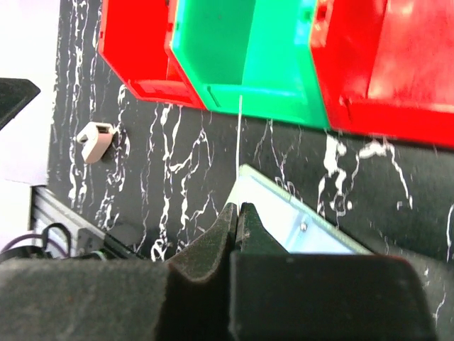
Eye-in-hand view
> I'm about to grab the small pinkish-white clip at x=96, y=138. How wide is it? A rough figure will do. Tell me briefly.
Just about 59mm.
